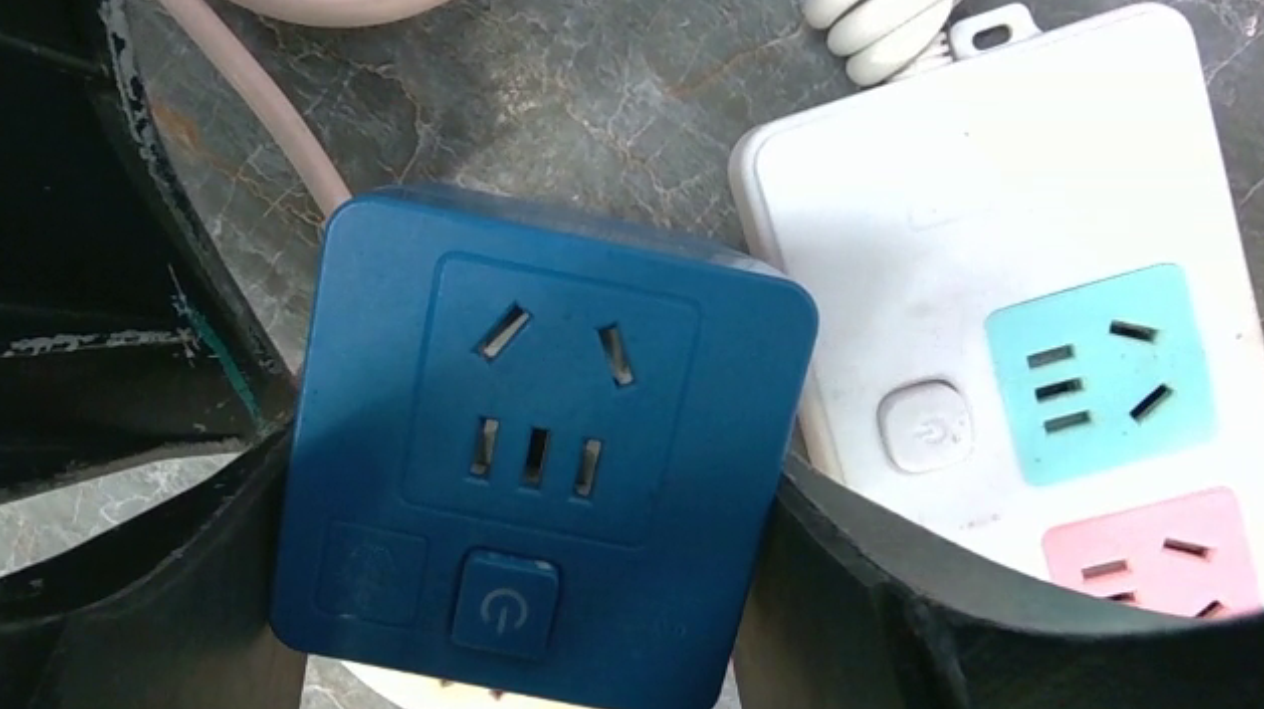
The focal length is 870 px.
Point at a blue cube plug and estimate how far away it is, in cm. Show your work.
Location: (555, 368)
Endpoints: (301, 404), (772, 497)
Span in pixels = sqrt((772 - 301)^2 + (497 - 404)^2) = 480 px
True span: about 5.8 cm
Distance = focal length * true span / span in pixels = 870 * 5.8 / 480 = 10.5 cm
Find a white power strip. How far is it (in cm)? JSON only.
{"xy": [1051, 420], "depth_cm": 15.5}
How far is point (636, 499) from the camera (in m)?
0.105
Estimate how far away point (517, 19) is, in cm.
18.7
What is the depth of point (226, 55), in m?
0.183
